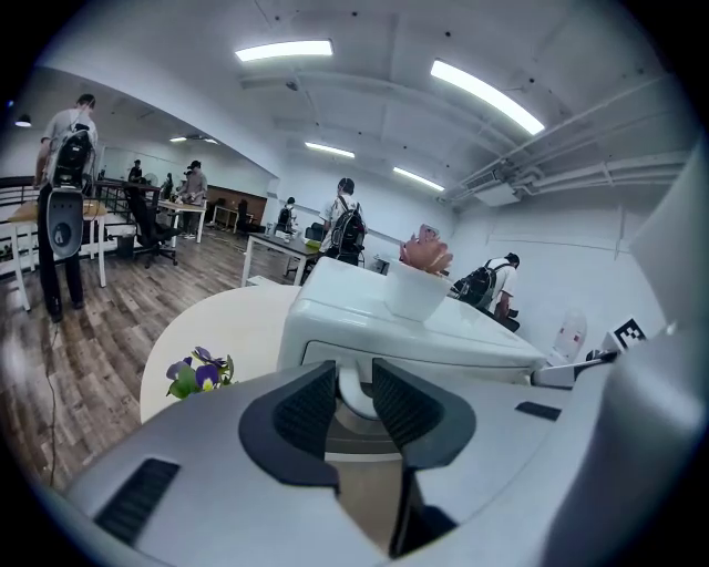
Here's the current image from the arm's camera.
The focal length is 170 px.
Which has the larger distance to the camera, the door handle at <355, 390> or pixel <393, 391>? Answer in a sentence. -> Comparing pixel <393, 391> and the door handle at <355, 390>, the more distant object is the door handle at <355, 390>.
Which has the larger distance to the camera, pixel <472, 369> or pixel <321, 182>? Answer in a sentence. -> Comparing pixel <321, 182> and pixel <472, 369>, the more distant object is pixel <321, 182>.
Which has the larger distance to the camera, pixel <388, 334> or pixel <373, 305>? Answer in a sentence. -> Comparing pixel <373, 305> and pixel <388, 334>, the more distant object is pixel <373, 305>.
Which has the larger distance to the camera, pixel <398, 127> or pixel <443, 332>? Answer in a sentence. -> Comparing pixel <443, 332> and pixel <398, 127>, the more distant object is pixel <398, 127>.
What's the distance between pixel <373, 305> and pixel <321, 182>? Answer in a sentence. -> Between pixel <373, 305> and pixel <321, 182>, the distance is 534.9 cm.
